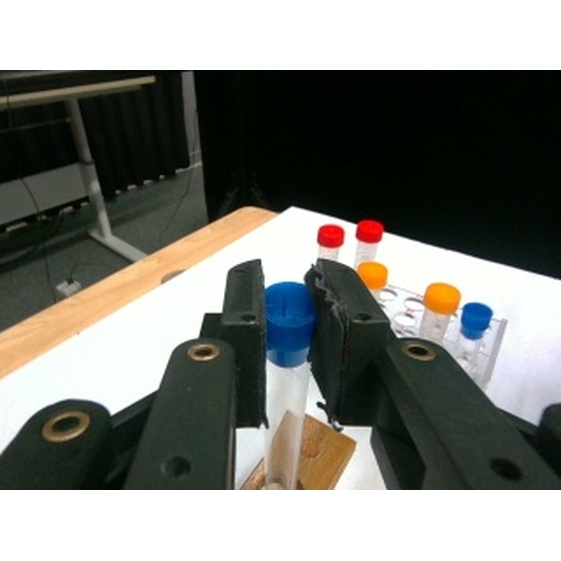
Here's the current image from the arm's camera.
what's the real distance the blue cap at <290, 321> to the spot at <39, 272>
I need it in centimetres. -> 182.4
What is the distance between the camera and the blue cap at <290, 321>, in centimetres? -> 9.0
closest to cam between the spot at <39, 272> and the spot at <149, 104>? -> spot at <39, 272>
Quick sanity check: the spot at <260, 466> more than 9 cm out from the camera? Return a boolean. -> True
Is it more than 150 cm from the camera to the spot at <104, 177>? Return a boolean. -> True
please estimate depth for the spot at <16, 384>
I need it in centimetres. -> 32.2
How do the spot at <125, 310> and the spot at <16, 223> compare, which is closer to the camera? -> spot at <125, 310>
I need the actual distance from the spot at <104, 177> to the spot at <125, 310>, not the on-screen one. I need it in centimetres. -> 203.0
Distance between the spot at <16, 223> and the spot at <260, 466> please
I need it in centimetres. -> 219.3
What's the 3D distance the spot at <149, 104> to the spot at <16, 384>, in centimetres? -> 229.6
